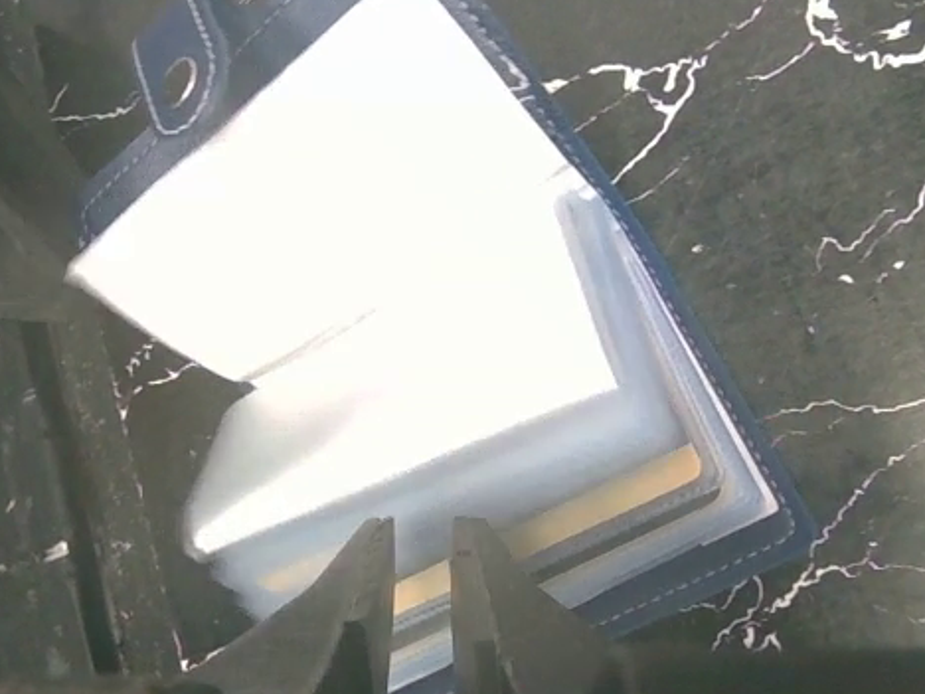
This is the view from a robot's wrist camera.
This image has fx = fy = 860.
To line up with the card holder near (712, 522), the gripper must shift right.
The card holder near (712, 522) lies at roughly 6.4 inches from the camera.
